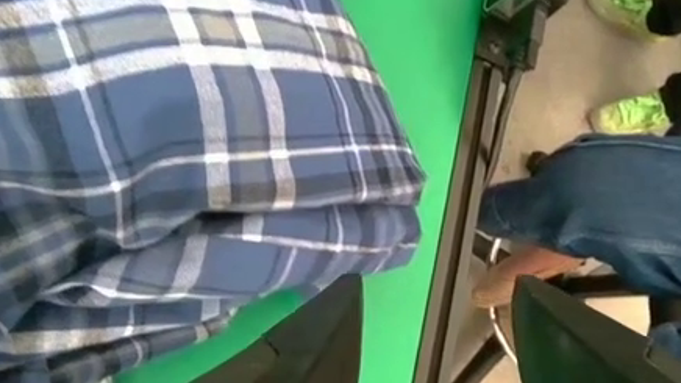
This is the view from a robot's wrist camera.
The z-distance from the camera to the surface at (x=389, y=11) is 28 cm.
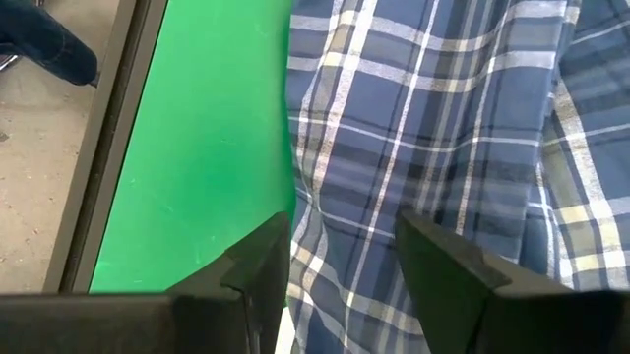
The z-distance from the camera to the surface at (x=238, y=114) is 17 cm.
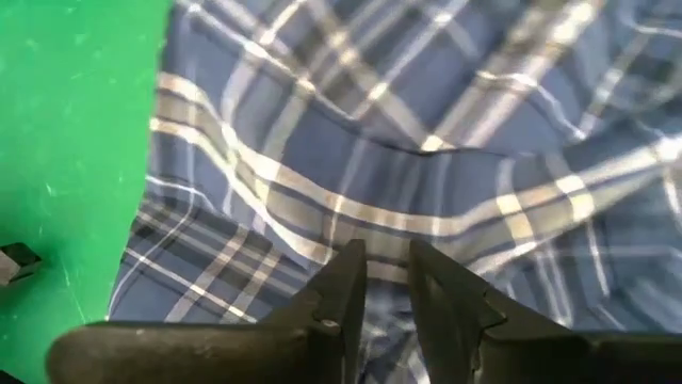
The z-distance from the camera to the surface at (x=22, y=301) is 18 cm.
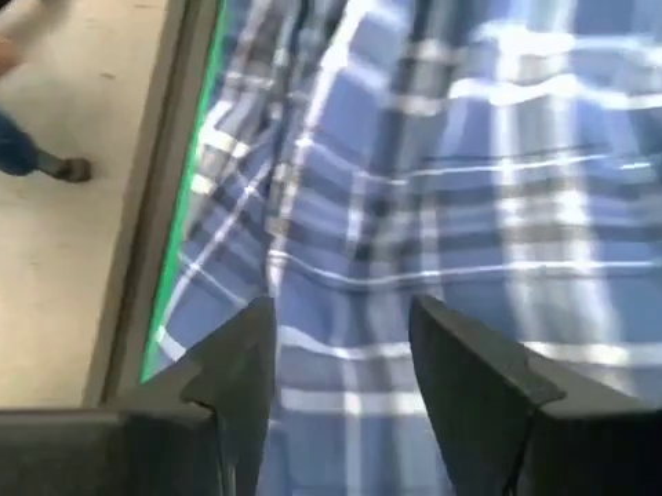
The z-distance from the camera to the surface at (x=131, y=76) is 93 cm.
